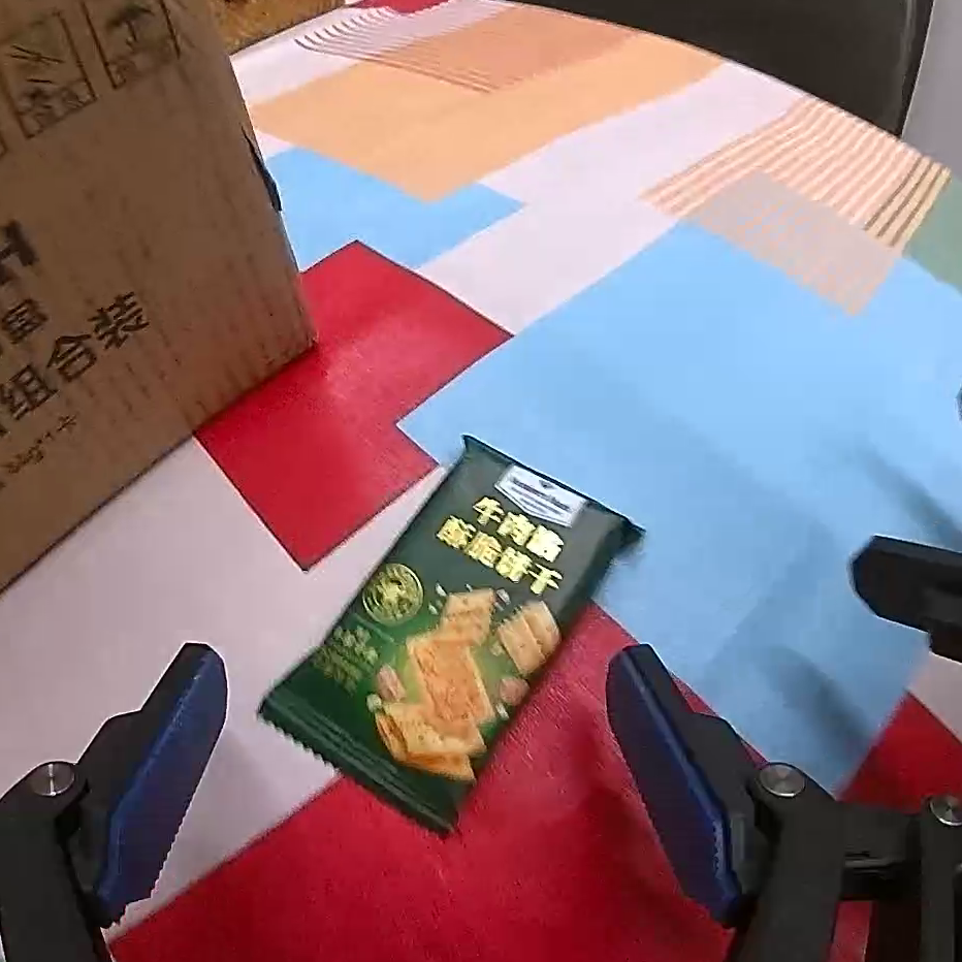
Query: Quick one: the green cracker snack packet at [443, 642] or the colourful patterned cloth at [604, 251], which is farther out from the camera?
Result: colourful patterned cloth
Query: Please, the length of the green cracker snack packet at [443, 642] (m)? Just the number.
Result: 0.082
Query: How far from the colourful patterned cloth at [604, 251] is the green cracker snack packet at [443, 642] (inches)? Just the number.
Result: 6.2
